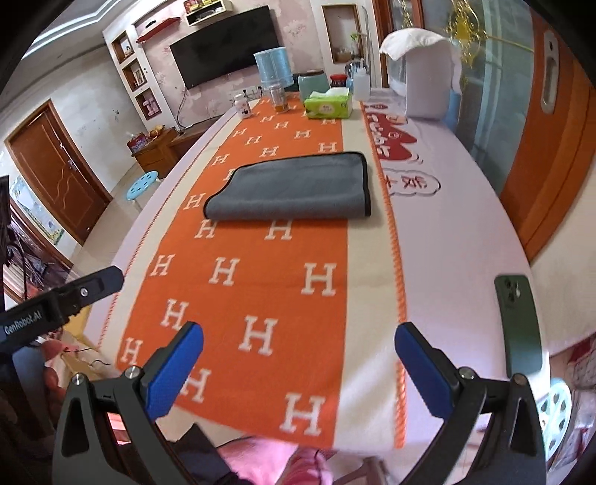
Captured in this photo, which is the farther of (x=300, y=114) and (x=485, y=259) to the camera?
(x=300, y=114)

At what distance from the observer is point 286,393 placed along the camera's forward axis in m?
0.224

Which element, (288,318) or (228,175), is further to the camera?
(228,175)

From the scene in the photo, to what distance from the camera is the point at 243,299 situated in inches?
12.03

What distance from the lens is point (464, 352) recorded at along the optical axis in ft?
0.664

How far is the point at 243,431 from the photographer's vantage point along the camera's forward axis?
202mm

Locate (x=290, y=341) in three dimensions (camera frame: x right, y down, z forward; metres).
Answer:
(-0.010, 0.101, 0.260)

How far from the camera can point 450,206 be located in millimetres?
330

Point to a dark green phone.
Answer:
(518, 321)

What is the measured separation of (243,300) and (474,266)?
0.339 m

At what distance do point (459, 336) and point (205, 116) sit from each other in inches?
112.55

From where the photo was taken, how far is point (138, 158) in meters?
2.045

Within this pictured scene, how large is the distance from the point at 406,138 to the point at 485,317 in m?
0.463

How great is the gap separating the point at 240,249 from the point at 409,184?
326 millimetres

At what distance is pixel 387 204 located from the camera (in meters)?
0.356

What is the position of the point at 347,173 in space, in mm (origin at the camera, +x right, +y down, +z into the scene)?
(91, -155, 400)

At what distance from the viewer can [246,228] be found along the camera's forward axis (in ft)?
1.260

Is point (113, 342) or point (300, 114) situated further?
point (300, 114)
